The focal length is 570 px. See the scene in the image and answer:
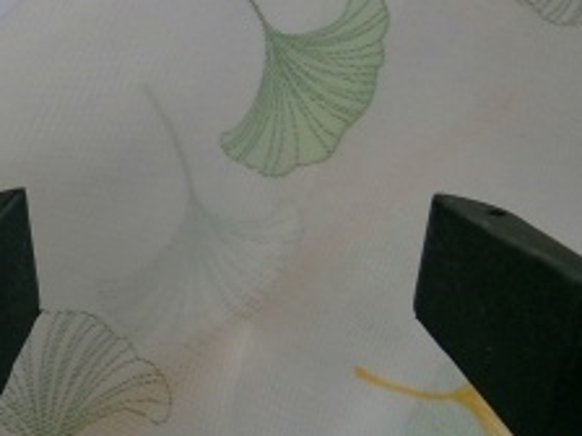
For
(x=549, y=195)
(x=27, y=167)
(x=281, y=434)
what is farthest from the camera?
(x=549, y=195)

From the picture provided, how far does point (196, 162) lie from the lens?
0.198 metres

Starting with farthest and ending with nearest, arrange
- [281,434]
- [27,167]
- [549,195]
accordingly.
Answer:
[549,195]
[27,167]
[281,434]

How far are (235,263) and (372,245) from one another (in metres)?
0.046

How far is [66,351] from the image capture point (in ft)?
0.496

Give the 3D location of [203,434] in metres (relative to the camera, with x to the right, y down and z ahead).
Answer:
(-0.023, 0.058, 0.147)

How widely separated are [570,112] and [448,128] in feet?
0.173

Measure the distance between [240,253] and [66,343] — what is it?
0.199 feet

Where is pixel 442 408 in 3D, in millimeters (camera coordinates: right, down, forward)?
(41, 53, 165)

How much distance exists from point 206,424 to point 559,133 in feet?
0.574

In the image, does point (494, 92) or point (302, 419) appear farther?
point (494, 92)

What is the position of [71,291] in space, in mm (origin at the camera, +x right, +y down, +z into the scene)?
(-66, 22, 162)

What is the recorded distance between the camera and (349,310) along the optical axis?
176 mm

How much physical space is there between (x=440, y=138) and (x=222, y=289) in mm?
105

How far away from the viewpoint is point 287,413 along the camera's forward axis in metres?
0.154

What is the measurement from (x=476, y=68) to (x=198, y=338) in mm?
166

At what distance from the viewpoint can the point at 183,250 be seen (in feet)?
0.580

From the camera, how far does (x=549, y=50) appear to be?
0.265 metres

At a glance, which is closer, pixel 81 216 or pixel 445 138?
pixel 81 216

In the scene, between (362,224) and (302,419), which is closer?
(302,419)

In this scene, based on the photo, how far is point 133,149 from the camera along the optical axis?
194 millimetres

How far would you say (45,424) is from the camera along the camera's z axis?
0.139 meters

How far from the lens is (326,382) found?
6.36 inches
